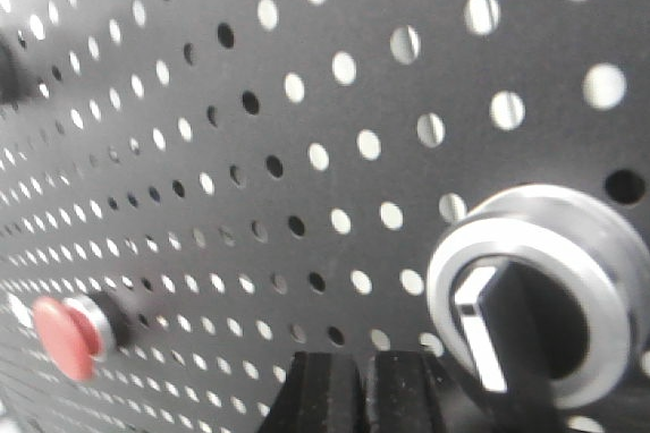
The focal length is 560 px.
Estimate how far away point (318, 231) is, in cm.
14.3
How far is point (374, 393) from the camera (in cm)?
9.3
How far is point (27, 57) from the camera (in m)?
0.20
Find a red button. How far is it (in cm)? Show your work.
Location: (69, 337)
Endpoints: (41, 297), (92, 371)
Apparent span = √((92 − 41)² + (371 − 297)²) = 90 px
Real span ≈ 3.6 cm
Depth = focal length × real span ÷ apparent span = 560 × 3.6 ÷ 90 = 22.4 cm
